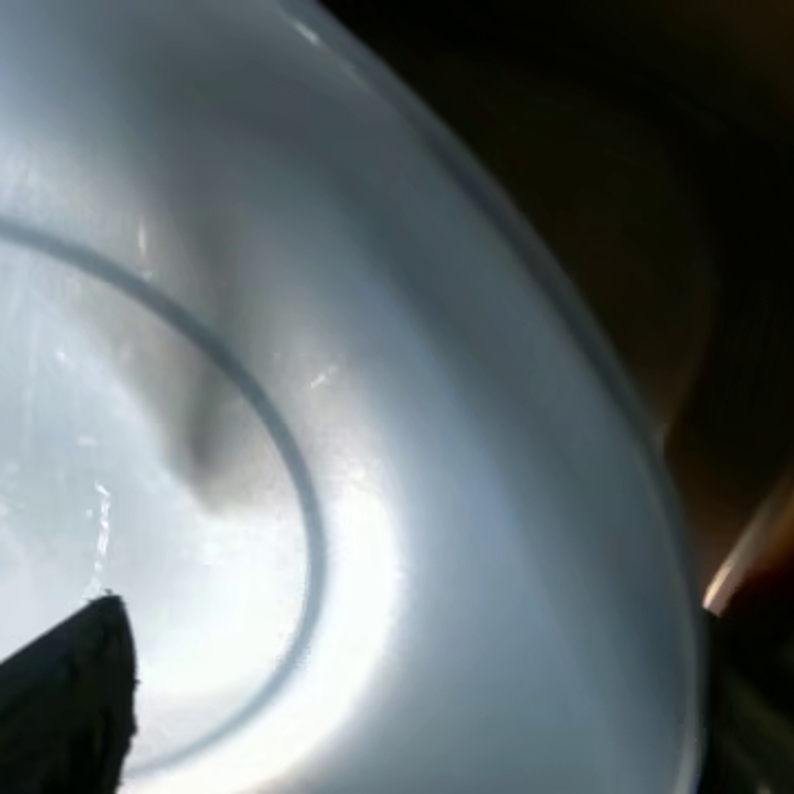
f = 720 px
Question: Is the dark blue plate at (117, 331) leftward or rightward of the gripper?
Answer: left

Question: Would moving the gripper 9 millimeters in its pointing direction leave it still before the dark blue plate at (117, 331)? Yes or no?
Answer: yes

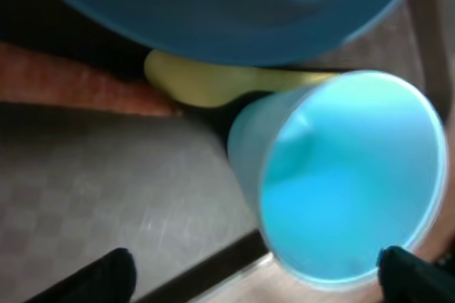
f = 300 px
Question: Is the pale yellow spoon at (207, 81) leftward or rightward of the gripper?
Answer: left

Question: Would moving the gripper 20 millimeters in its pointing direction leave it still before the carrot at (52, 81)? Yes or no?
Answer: yes

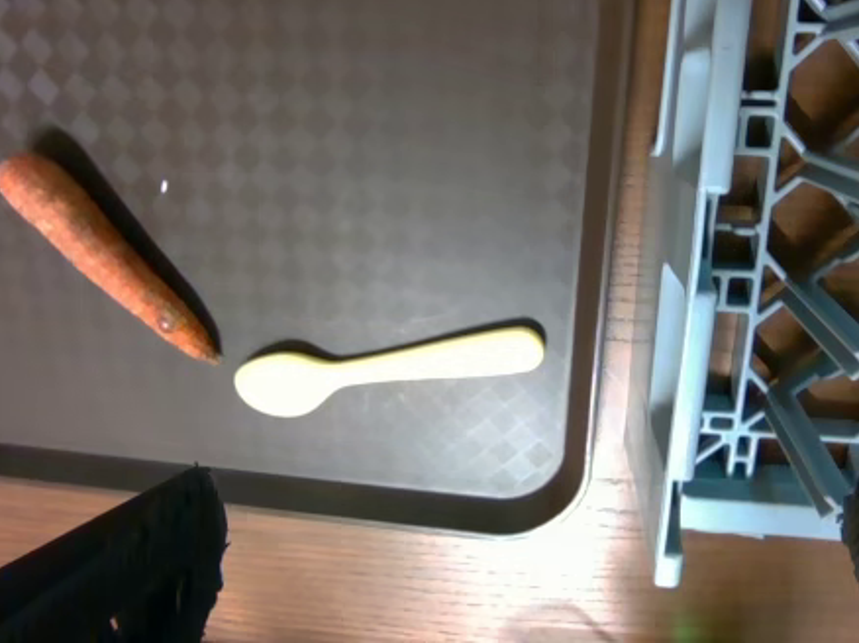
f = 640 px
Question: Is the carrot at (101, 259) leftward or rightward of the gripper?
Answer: left

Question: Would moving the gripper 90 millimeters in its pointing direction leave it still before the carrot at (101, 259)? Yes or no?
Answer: yes

